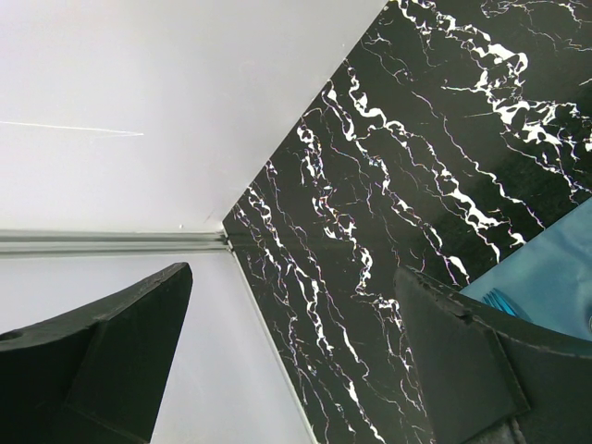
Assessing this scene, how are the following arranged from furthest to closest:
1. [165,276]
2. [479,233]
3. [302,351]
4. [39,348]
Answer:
[302,351] > [479,233] > [165,276] > [39,348]

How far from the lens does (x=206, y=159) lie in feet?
1.92

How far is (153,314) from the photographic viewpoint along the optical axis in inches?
4.33

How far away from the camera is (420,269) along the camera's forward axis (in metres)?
0.45

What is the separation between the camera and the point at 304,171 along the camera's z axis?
0.59 m

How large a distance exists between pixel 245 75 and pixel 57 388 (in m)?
0.48

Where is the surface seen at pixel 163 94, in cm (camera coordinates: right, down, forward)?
(-16.9, -16.5, 45.2)

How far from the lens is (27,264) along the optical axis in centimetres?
52.6

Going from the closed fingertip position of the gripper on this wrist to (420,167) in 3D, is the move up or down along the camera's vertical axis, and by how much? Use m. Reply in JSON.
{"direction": "up", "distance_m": 0.092}

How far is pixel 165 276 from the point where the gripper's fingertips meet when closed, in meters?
0.05

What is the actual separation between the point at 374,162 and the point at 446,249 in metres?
0.15

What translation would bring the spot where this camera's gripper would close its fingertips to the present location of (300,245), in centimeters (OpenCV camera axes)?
(0.7, 1.4, 44.8)

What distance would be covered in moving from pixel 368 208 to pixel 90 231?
451 millimetres

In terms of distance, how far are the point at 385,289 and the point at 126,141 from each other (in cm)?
40.1

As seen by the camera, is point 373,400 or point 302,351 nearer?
point 373,400

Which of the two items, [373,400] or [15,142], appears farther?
[373,400]

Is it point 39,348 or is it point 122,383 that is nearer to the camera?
point 39,348

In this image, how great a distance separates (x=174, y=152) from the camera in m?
0.54

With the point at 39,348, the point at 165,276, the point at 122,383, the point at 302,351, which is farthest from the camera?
the point at 302,351

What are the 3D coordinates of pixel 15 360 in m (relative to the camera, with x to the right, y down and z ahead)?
(-0.045, 0.022, 0.057)

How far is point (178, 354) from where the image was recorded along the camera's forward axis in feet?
1.91

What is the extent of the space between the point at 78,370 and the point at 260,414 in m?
0.60

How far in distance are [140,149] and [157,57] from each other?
0.14 meters

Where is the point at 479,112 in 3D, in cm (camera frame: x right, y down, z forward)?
(20.7, -12.9, 40.7)

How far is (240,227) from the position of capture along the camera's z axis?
713mm

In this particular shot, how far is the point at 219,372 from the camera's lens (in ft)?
1.99

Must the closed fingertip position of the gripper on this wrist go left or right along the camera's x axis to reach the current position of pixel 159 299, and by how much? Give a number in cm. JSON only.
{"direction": "left", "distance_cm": 4.2}
